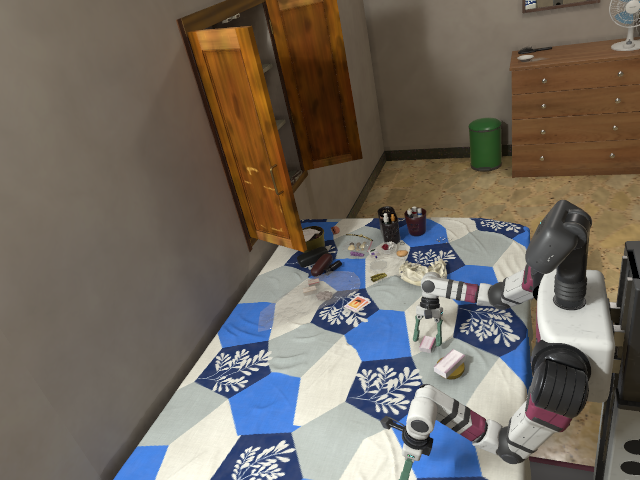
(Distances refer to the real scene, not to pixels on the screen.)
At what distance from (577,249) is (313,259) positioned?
4.849 ft

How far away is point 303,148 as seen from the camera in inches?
117.94

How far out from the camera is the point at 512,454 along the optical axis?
1.244m

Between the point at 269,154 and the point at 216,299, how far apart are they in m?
0.673

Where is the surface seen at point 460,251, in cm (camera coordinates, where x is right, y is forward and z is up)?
(63.2, 232.5, -5.2)

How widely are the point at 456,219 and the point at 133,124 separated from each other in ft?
5.128

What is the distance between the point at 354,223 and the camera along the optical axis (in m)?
2.726

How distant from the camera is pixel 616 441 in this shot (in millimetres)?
1249

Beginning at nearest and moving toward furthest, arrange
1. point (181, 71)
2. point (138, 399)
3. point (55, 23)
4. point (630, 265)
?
point (630, 265), point (55, 23), point (138, 399), point (181, 71)

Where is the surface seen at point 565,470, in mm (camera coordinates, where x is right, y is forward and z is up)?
(820, 1729, -770)

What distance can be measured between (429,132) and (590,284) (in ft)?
11.265

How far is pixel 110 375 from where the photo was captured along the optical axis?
1.691 meters

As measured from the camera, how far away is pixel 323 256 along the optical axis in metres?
2.432

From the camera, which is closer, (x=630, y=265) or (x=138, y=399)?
(x=630, y=265)

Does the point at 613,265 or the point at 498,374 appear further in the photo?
the point at 613,265

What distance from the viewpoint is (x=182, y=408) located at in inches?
72.58

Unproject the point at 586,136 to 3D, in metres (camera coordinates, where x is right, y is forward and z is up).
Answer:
(1.882, 3.653, 0.731)

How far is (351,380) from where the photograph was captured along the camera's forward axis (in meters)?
1.798

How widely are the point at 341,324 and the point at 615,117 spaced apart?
268.9 centimetres

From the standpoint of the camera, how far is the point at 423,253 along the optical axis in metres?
2.369

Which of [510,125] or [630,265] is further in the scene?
[510,125]

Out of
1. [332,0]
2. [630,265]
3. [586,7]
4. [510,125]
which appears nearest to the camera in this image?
[630,265]

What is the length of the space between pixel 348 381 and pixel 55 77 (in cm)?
132.1
